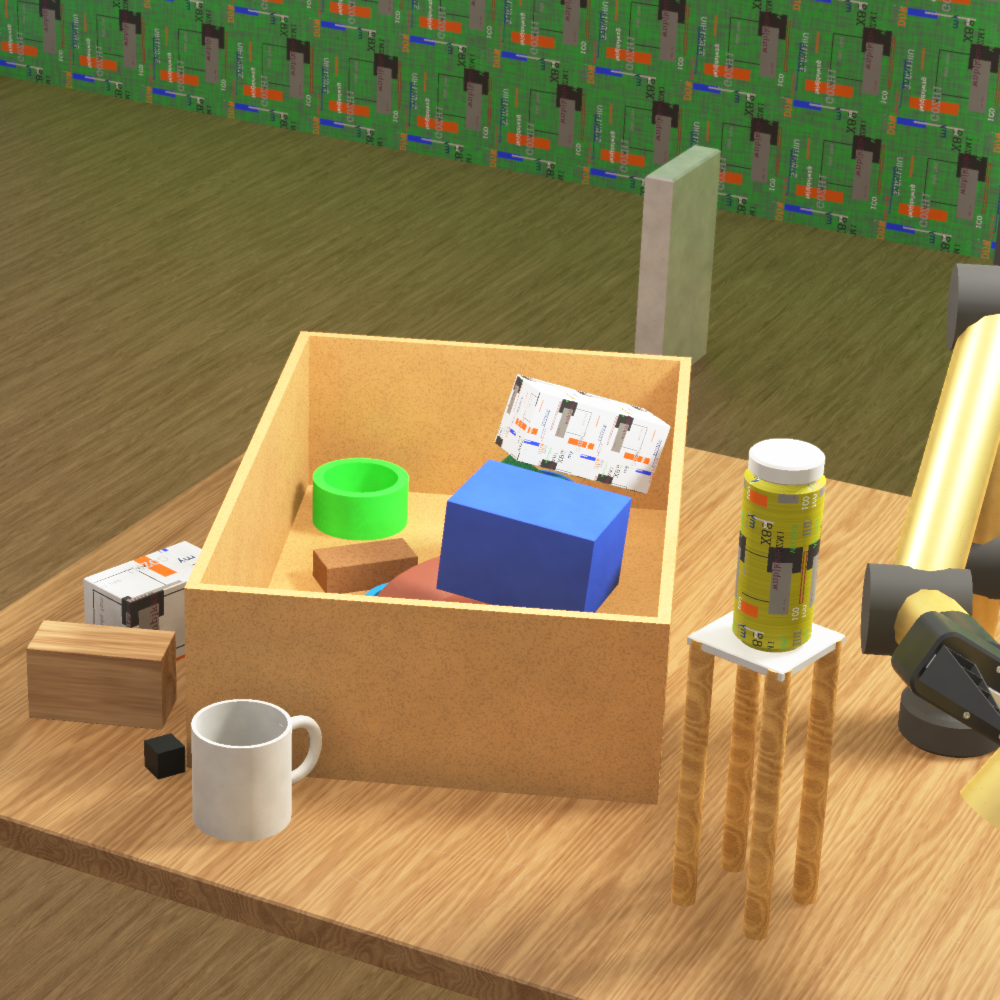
The z-distance from the camera to the box at (532,540) is 2.31 m.
In camera coordinates, the block at (101,674) has a depth of 2.34 m.
The 3D distance between the cube at (164,756) and the box at (532,540) comes to 0.36 m.
A straight line from the block at (101,674) to the spot at pixel (700,415) would be 2.61 m long.
In this image, the depth of the cube at (164,756) is roughly 2.27 m.
